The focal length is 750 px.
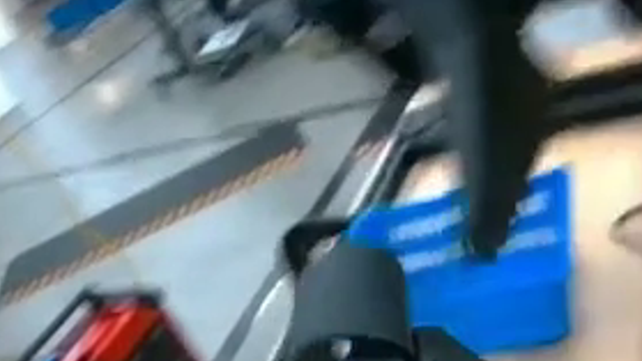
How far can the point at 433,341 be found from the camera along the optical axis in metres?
0.098

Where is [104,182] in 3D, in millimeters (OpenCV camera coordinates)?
(-1114, 16, 3877)

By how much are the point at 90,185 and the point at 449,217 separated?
363.9cm

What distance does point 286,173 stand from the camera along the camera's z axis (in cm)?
304.6

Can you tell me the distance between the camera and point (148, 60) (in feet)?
18.085

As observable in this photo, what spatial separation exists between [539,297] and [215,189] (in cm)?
285.8

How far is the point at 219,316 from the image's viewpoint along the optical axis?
90.76 inches

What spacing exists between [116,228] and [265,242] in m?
0.998

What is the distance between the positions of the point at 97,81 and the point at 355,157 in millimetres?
3367

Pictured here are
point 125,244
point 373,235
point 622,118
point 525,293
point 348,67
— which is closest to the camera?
point 525,293

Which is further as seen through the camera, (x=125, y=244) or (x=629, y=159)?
(x=125, y=244)

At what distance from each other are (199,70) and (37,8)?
5.732 feet

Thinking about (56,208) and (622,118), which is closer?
(622,118)

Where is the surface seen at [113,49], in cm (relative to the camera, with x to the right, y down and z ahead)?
(-166.8, -105.0, 612.6)

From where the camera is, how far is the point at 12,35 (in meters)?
5.698

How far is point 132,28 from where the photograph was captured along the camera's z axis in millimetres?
6239

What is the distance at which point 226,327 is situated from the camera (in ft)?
7.276

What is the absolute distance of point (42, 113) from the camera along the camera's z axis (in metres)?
5.542

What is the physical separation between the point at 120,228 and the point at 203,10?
2.319m

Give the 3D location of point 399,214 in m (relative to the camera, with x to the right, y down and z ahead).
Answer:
(0.056, 0.025, 0.530)

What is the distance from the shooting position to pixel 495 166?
0.596ft

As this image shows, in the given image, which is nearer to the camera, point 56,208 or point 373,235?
point 373,235

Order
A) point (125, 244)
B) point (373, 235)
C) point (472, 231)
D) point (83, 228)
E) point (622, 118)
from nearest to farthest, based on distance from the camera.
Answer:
1. point (472, 231)
2. point (373, 235)
3. point (622, 118)
4. point (125, 244)
5. point (83, 228)
